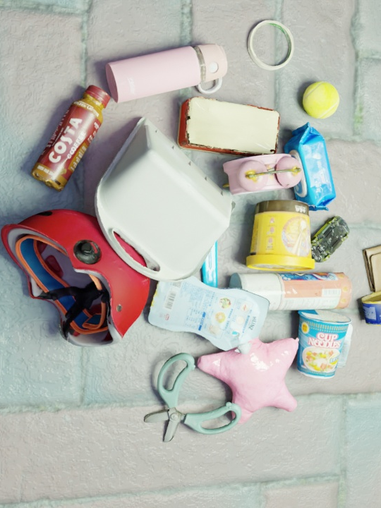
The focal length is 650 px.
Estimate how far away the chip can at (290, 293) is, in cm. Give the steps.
Opposite edges: (230, 287), (351, 284)
True size parallel to the image plane ≈ 21.9 cm
Apparent size = sqrt((351 - 230)^2 + (287 - 284)^2) = 121 px
Distance = focal length * true size / apparent size = 650 * 21.9 / 121 = 117.6 cm
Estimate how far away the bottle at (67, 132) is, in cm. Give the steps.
Opposite edges: (101, 88), (45, 184)
True size parallel to the image plane ≈ 17.8 cm
Apparent size = sqrt((101 - 45)^2 + (184 - 88)^2) = 111 px
Distance = focal length * true size / apparent size = 650 * 17.8 / 111 = 104.2 cm
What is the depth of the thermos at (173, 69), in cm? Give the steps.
Opposite edges: (107, 81), (227, 63)
True size parallel to the image plane ≈ 20.4 cm
Apparent size = sqrt((227 - 107)^2 + (81 - 63)^2) = 121 px
Distance = focal length * true size / apparent size = 650 * 20.4 / 121 = 109.6 cm
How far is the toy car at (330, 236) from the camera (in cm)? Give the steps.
Opposite edges: (345, 221), (312, 257)
True size parallel to the image plane ≈ 9.1 cm
Apparent size = sqrt((345 - 312)^2 + (257 - 221)^2) = 49 px
Distance = focal length * true size / apparent size = 650 * 9.1 / 49 = 120.7 cm
